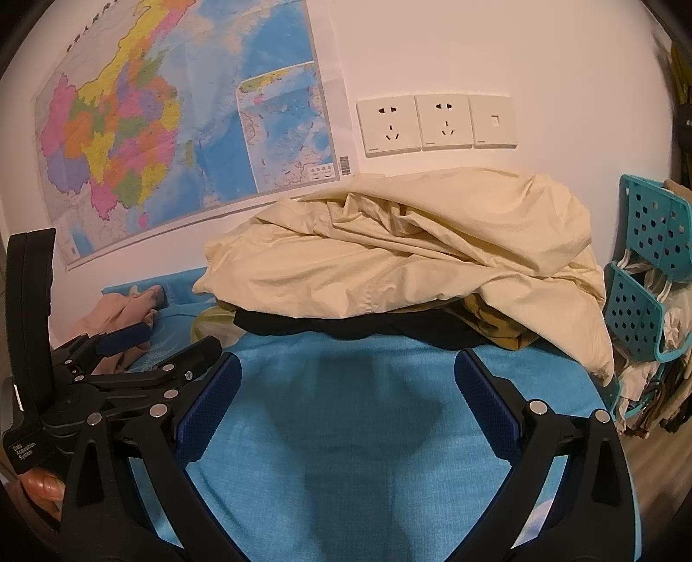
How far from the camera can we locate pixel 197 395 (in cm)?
7.2

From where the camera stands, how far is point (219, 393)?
0.085 m

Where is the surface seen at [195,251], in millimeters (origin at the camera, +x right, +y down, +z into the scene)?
(-277, -56, 437)

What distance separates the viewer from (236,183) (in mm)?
373

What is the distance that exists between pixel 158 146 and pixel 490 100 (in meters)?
0.540

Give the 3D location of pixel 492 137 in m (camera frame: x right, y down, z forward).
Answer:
(0.222, -0.217, 0.315)

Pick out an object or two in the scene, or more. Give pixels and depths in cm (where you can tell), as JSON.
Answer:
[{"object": "sockets", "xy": [437, 122], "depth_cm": 31.7}, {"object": "teal rack", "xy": [655, 234]}]

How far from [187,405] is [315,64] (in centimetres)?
40.6

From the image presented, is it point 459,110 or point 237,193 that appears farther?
point 237,193

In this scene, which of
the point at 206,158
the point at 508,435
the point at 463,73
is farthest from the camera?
the point at 206,158

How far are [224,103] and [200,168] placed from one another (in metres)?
0.113

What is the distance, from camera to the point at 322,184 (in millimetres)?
372

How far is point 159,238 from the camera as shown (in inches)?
16.83

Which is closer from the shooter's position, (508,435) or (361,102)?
(508,435)

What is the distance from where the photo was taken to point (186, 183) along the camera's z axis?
37.1 centimetres

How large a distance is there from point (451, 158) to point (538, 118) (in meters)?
0.183

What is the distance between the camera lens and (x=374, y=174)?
1.187ft

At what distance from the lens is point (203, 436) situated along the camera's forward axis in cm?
6.6
